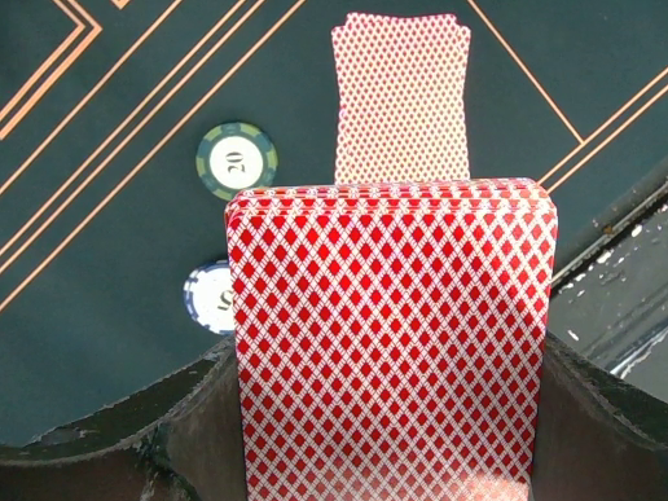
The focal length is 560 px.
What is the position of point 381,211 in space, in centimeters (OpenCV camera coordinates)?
(0.9, -0.7, 10.3)

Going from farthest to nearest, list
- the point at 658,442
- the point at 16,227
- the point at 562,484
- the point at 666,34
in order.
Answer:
the point at 16,227 → the point at 666,34 → the point at 562,484 → the point at 658,442

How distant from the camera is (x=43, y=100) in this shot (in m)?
0.300

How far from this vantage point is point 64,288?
326 millimetres

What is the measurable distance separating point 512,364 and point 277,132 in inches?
8.43

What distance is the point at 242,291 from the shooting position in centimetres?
10.7

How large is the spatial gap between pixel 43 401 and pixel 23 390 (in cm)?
1.2

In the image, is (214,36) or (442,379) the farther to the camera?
(214,36)

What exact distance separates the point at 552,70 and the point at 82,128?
24.3 centimetres

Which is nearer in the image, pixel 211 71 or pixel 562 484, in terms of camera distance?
pixel 562 484

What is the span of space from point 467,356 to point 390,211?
0.112ft

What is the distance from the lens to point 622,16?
0.890ft

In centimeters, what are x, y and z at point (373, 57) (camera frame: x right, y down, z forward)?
(2.1, -9.8, 28.5)

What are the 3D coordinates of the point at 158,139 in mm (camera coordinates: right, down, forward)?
(-89, -57, 302)

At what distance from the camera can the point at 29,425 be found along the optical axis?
350 millimetres

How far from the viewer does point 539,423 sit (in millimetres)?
116

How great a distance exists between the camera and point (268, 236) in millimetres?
104

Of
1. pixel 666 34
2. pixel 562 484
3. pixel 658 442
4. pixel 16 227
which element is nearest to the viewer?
pixel 658 442

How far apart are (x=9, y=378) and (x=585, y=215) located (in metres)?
0.342

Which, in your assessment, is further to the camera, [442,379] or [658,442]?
[442,379]

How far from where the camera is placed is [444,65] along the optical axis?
0.284 metres

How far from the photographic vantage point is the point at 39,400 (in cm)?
34.5

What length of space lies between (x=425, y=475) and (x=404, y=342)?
3.2cm
